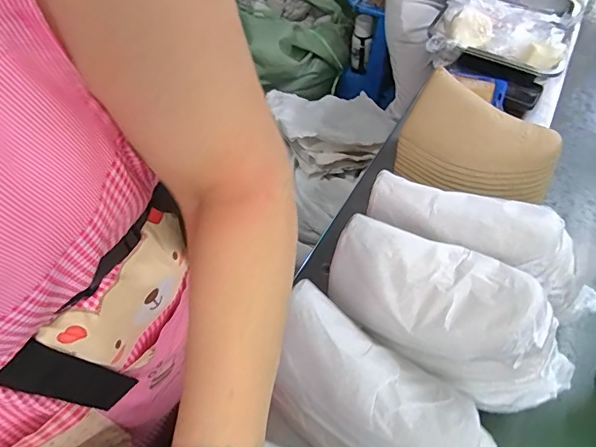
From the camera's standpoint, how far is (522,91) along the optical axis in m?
0.780

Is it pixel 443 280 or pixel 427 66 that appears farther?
pixel 427 66

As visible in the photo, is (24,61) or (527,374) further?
(527,374)

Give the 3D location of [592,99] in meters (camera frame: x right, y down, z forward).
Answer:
(0.585, -0.247, 0.834)

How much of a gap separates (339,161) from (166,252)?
714 mm

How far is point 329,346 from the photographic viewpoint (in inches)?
15.29

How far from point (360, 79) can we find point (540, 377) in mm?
1329

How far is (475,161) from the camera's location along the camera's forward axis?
0.507 meters

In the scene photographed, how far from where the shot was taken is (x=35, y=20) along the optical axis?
0.501ft

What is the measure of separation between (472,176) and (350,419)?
306 millimetres

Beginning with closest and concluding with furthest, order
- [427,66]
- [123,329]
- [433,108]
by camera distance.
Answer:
[123,329], [433,108], [427,66]

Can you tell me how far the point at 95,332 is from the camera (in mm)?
324

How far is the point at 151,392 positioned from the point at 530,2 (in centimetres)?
109.3

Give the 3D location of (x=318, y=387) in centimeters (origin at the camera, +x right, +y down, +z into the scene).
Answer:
(2.0, 15.0, 40.1)

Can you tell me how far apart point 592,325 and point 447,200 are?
0.288m

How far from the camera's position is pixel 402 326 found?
1.364 feet

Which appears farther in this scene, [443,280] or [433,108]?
[433,108]

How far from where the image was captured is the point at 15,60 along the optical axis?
0.521 ft

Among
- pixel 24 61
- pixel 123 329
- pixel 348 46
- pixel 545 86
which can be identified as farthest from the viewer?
pixel 348 46

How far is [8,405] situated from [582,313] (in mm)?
534

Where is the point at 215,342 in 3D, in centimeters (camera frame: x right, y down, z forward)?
(-4.2, 6.2, 23.2)

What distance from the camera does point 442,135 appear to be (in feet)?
1.686

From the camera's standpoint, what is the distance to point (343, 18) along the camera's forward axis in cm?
158.4
